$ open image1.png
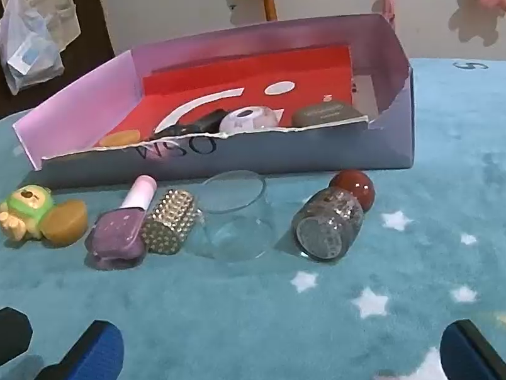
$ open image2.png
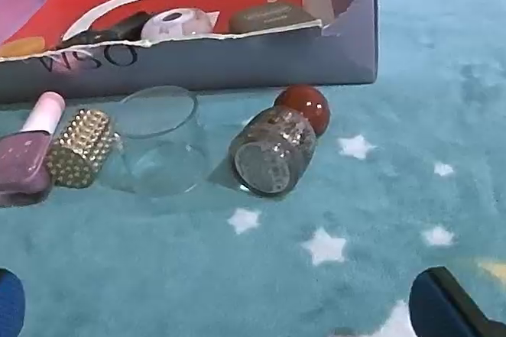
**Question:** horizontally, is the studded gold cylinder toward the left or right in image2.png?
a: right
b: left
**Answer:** b: left

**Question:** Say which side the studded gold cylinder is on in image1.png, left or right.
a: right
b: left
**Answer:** b: left

